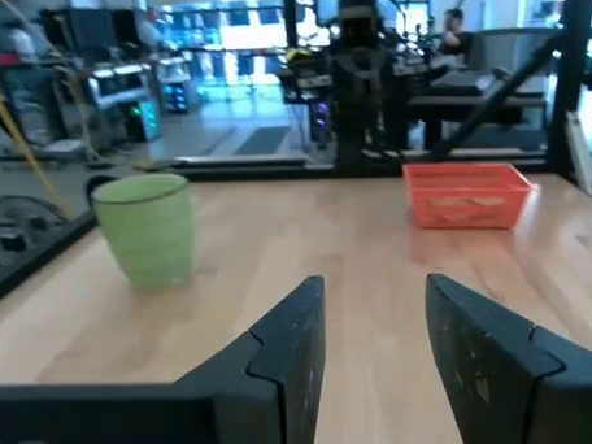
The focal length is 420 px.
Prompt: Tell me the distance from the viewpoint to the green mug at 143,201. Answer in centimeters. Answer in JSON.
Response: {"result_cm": 38}

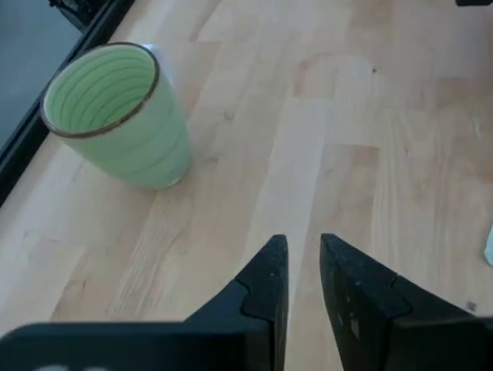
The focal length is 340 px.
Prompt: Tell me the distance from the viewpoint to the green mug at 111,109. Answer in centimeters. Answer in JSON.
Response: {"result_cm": 29}

